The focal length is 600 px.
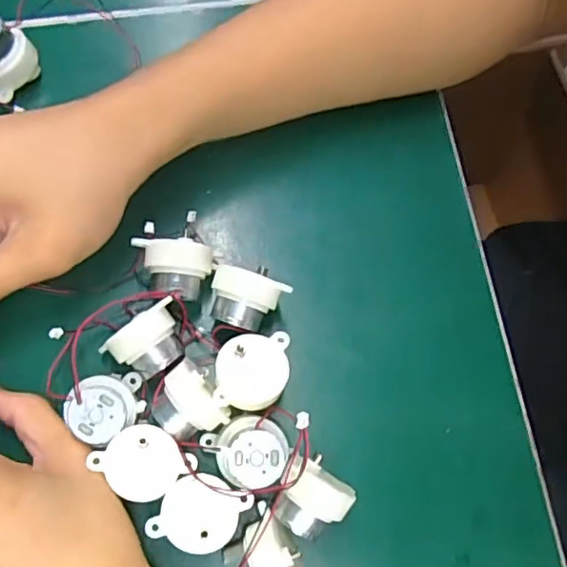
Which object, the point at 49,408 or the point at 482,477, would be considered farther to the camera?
the point at 482,477

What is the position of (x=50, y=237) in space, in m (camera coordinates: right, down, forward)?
(-0.100, -0.019, 0.254)

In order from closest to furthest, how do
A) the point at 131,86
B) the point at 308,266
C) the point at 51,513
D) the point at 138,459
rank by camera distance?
the point at 51,513
the point at 138,459
the point at 131,86
the point at 308,266

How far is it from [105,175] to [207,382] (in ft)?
0.33

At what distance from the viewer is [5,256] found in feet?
0.82

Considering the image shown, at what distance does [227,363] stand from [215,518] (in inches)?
2.58

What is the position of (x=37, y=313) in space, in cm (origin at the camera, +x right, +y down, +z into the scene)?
(-12.2, 1.5, 28.8)

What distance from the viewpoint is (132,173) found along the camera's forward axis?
0.898 ft

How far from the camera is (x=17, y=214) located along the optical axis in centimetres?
25.1

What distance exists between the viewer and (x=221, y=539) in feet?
0.77

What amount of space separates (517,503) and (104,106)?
257 mm

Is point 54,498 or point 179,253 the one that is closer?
point 54,498

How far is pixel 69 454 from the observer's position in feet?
0.79

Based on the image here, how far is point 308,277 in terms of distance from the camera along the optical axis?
31.2 centimetres

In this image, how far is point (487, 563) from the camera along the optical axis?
26.6 cm

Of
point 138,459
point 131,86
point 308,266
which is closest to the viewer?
point 138,459

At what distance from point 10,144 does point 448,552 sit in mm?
259

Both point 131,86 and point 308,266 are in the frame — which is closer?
point 131,86

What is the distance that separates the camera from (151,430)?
0.25 m

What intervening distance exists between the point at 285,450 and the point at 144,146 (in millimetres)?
147

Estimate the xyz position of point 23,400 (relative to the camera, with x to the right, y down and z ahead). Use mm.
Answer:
(-116, 52, 253)

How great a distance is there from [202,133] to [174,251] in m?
0.06

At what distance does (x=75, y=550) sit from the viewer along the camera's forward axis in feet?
0.67
